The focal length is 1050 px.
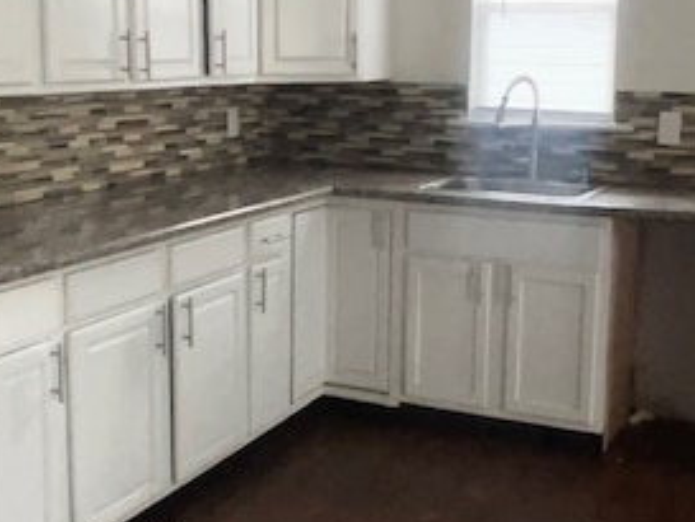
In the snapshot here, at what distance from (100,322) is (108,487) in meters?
0.46

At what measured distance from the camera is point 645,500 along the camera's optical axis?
132 inches

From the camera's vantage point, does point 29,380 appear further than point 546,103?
No

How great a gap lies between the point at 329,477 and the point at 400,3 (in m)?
1.93

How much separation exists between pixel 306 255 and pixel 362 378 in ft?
1.76

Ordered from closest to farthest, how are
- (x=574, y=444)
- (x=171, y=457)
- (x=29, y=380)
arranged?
(x=29, y=380)
(x=171, y=457)
(x=574, y=444)

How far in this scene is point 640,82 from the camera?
387 cm

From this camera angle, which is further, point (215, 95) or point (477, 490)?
point (215, 95)

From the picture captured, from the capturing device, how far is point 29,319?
8.22 feet

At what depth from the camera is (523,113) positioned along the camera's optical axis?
411 centimetres

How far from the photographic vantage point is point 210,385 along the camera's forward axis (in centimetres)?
324

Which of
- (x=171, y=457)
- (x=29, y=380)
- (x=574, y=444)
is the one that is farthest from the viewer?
(x=574, y=444)

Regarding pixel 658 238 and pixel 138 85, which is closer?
pixel 138 85

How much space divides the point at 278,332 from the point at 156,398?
70cm

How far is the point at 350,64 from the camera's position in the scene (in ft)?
13.3

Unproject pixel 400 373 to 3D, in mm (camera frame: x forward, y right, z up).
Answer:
(3891, 197, -410)

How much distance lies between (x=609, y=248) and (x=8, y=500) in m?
2.03

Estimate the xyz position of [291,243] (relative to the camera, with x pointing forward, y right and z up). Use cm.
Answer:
(365, -19, 6)

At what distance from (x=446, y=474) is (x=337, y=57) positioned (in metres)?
1.62

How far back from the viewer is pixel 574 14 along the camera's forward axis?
397cm

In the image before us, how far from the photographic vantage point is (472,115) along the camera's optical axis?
4.19 meters

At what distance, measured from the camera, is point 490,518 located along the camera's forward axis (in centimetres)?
321

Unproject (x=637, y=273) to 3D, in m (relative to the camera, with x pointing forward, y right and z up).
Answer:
(3.90, 1.08, -0.04)
